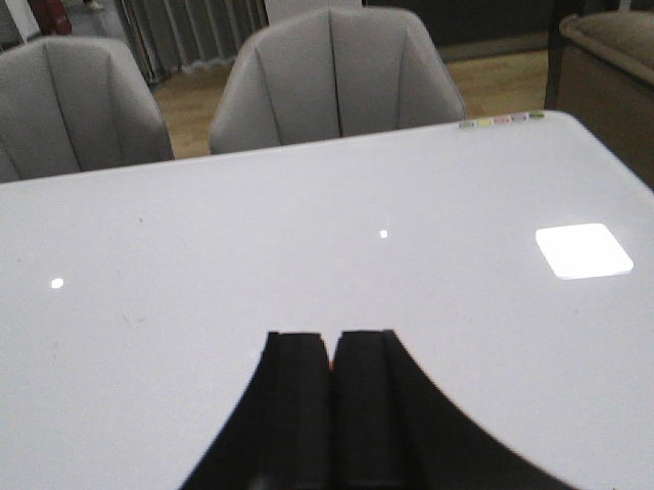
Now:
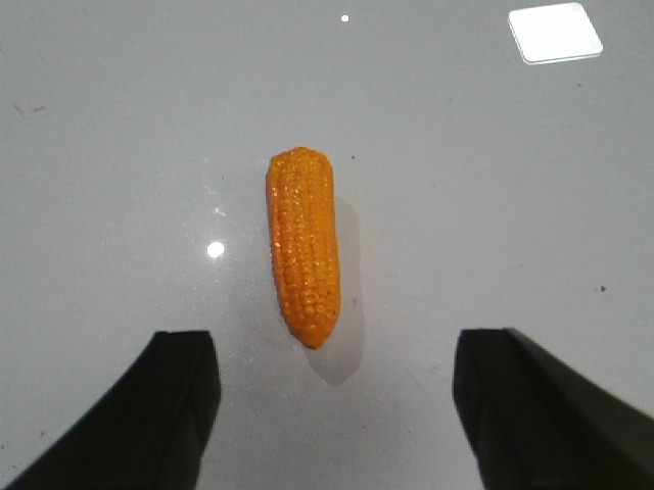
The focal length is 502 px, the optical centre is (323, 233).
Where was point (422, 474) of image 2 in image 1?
out of view
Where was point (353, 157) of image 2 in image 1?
hidden
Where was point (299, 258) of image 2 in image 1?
hidden
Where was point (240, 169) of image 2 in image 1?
hidden
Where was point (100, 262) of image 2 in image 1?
[179, 452]
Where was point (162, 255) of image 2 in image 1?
hidden
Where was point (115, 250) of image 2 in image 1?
[192, 442]
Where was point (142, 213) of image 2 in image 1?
[216, 410]
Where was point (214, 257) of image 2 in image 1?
hidden
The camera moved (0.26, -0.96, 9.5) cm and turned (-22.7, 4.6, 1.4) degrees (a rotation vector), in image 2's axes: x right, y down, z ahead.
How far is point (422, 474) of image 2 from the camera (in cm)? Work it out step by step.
Same point in image 1: out of view, so can't triangulate
Estimated depth ≈ 26.7 cm
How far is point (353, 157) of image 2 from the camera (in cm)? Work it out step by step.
Same point in image 1: hidden, so can't triangulate
Estimated depth ≈ 37.9 cm
